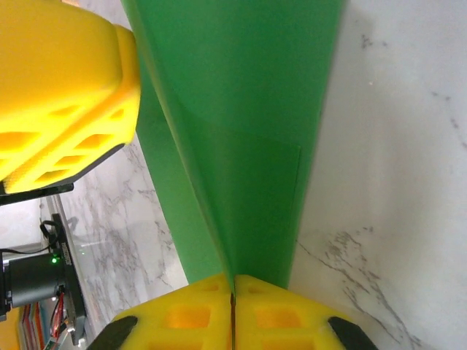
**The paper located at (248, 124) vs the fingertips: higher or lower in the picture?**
Higher

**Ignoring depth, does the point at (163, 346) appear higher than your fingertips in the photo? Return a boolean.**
False

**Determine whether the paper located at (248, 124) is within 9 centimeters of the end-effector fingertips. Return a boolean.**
True

